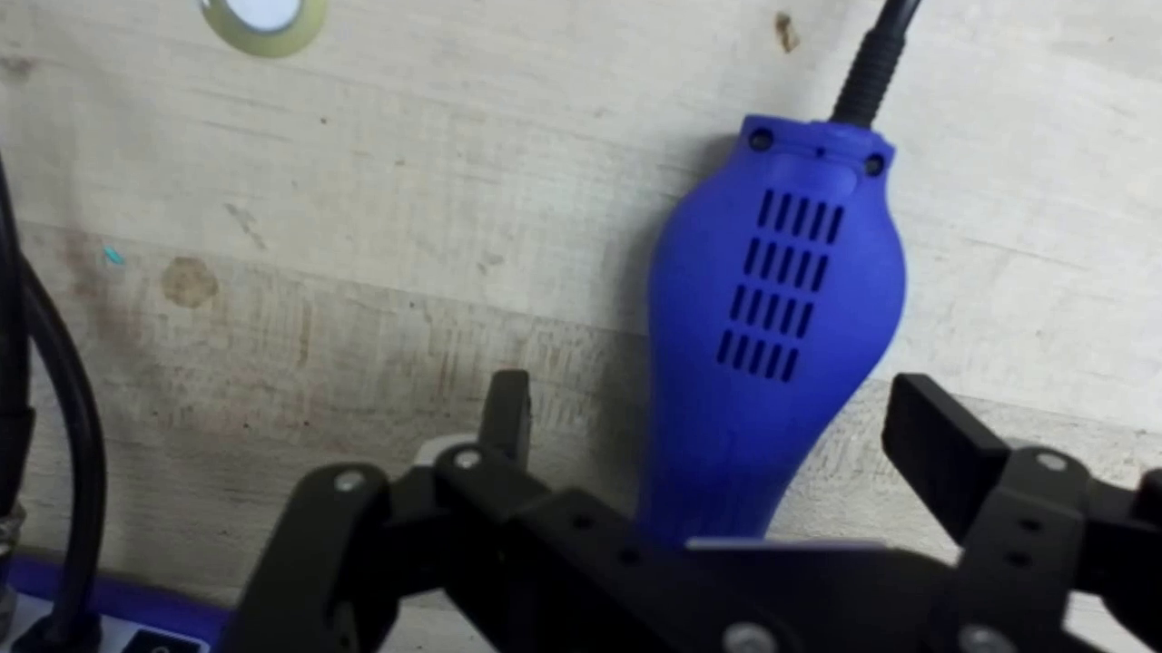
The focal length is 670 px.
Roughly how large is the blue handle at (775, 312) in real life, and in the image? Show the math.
True size ~ 9.3 cm
Endpoints: (765, 528), (784, 120)
Size in the image = sqrt((784 - 765)**2 + (528 - 120)**2) = 408 px
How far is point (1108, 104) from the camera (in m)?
0.172
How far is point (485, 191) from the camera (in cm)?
16.1
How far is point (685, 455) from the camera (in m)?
0.151
